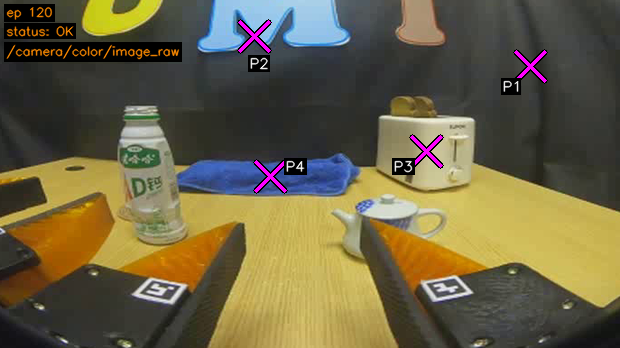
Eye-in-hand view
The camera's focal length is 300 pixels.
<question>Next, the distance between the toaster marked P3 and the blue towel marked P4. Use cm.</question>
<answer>29.0 centimeters</answer>
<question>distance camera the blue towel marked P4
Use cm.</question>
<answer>53.8 centimeters</answer>
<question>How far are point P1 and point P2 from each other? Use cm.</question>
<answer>74.4 centimeters</answer>
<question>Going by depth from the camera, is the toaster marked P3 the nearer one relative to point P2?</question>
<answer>Yes</answer>
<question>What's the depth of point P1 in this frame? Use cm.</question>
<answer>55.9 centimeters</answer>
